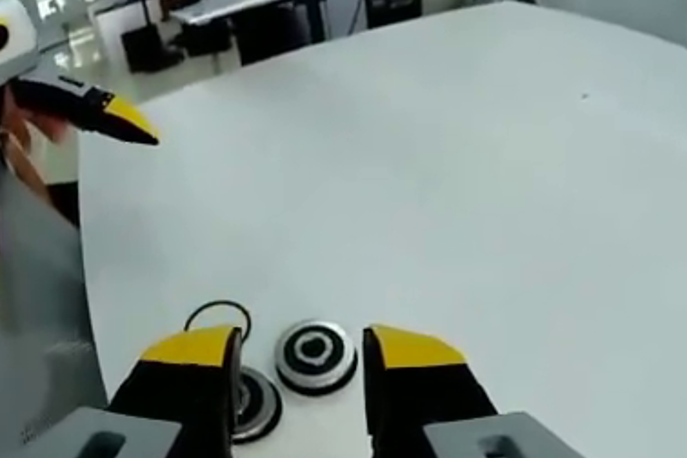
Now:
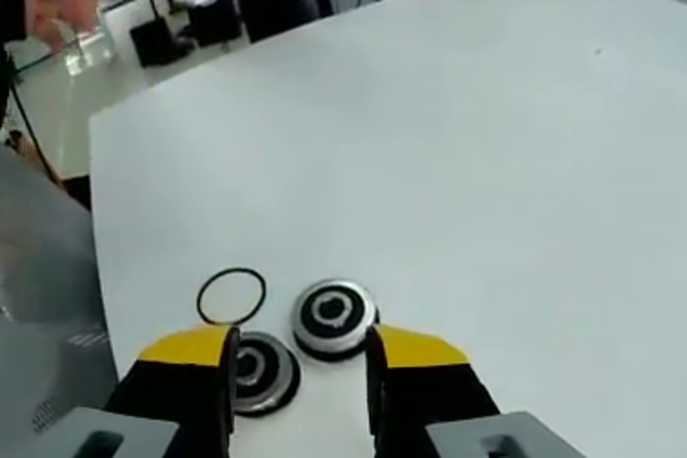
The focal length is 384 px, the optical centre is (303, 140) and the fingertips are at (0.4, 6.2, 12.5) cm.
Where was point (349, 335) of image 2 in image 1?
[330, 372]
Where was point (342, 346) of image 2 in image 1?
[323, 382]
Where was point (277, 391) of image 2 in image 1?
[261, 422]
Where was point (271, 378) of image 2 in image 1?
[256, 410]
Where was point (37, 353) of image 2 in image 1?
[27, 372]
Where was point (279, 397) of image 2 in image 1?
[263, 427]
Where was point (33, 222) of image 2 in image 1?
[22, 238]
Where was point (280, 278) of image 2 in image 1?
[265, 315]
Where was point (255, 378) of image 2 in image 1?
[241, 409]
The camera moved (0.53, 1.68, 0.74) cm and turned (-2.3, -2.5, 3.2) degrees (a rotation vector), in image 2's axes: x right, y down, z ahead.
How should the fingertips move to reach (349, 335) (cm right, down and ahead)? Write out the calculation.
Match in image 1: (330, 372)
Lens distortion: too large to triangulate
Depth by eye ≈ 15.8 cm
Right of the camera ≈ 2.1 cm
Down from the camera ≈ 8.8 cm
Offset = (right, down, depth) − fingertips = (2.1, 8.8, 15.8) − (0.4, 6.2, 12.5) = (1.7, 2.6, 3.3) cm
Would closing now pinch that exact spot? no
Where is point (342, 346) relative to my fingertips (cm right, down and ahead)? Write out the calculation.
Match in image 1: (323, 382)
Lens distortion: too large to triangulate
Depth by eye ≈ 15.5 cm
Right of the camera ≈ 1.8 cm
Down from the camera ≈ 9.3 cm
Offset = (right, down, depth) − fingertips = (1.8, 9.3, 15.5) − (0.4, 6.2, 12.5) = (1.4, 3.1, 3.0) cm
Would closing now pinch that exact spot? no
